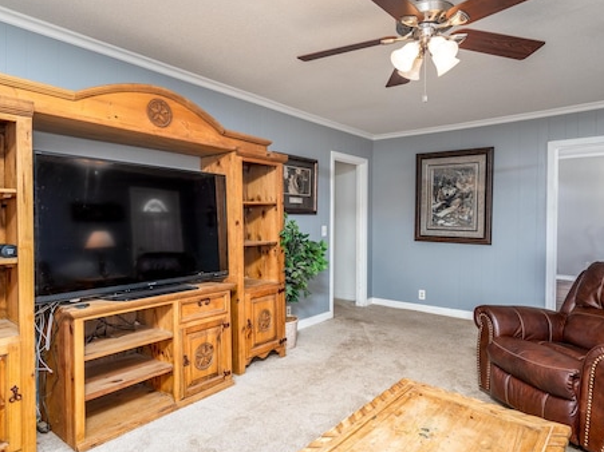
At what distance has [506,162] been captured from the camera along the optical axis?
466 centimetres

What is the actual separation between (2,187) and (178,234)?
3.45 feet

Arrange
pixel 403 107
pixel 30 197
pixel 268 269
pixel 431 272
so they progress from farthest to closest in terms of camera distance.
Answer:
pixel 431 272 → pixel 403 107 → pixel 268 269 → pixel 30 197

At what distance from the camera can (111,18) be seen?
2.21 meters

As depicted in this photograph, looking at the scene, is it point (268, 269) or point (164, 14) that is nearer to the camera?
point (164, 14)

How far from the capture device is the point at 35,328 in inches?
82.6

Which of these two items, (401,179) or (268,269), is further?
(401,179)

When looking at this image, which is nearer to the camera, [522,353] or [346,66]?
[522,353]

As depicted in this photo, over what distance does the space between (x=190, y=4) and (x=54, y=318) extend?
1.93 meters

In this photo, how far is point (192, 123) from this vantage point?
2688mm

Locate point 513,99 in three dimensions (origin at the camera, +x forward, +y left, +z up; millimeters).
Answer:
(3916, -2096, 1264)

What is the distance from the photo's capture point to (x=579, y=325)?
279 cm

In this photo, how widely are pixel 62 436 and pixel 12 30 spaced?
7.73ft

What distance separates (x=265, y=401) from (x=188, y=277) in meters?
1.01

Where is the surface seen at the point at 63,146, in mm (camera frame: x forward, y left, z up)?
(2437, 1538, 515)

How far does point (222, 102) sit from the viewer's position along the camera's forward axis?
349 centimetres

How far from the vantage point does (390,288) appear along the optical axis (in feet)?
18.3

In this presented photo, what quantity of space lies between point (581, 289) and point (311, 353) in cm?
221

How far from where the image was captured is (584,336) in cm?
273

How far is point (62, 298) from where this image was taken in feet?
6.91

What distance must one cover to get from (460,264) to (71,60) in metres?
4.60

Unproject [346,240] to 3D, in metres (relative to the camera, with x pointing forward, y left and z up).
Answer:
(5.76, -0.64, -0.20)

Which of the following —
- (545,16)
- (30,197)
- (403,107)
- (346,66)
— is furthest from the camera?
(403,107)
